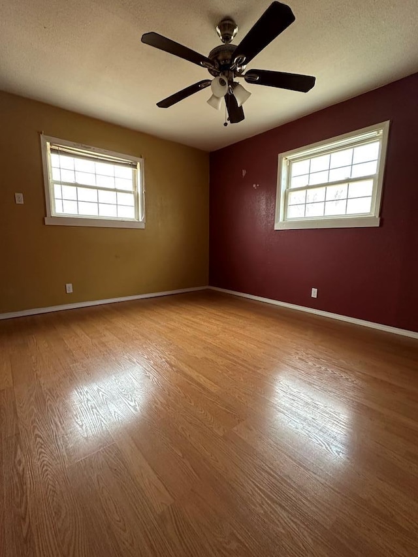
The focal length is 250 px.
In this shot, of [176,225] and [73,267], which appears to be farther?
[176,225]

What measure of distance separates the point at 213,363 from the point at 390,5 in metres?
2.89

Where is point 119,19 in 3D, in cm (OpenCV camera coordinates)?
(-67, -195, 186)

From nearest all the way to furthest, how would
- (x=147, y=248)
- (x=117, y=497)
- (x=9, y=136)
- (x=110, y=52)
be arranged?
(x=117, y=497), (x=110, y=52), (x=9, y=136), (x=147, y=248)

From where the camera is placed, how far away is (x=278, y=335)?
2.63 m

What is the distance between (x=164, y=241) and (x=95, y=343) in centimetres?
241

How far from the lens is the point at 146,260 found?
4219 millimetres

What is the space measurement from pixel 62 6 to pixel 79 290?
2.91 meters

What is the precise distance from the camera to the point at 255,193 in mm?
4090

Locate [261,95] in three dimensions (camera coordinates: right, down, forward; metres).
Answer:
(0.60, -2.08, 2.80)

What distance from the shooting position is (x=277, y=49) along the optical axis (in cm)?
213

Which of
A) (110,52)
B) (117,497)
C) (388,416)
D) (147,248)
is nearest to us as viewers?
(117,497)

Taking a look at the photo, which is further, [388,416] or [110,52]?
[110,52]

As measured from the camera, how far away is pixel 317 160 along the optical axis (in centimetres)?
336

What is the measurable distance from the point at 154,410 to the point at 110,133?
3770mm

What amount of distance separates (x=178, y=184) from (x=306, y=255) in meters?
2.55

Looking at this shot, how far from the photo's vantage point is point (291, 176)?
3.65m

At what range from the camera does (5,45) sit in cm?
210

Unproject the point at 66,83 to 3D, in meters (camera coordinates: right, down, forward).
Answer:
(-1.53, -2.09, 2.64)

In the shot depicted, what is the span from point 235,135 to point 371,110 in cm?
191

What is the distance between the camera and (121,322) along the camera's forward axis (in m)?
3.00

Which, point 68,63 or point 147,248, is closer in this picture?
point 68,63

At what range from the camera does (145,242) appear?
13.7 feet
